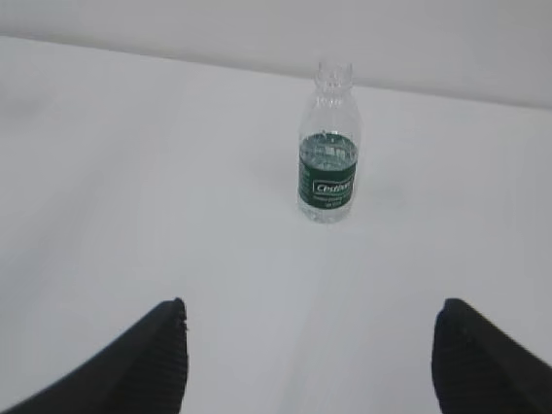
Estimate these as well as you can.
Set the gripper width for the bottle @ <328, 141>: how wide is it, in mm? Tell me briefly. The estimated width of the bottle @ <328, 141> is 56 mm.
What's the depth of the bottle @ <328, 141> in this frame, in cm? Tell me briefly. The bottle @ <328, 141> has a depth from the camera of 43.6 cm.
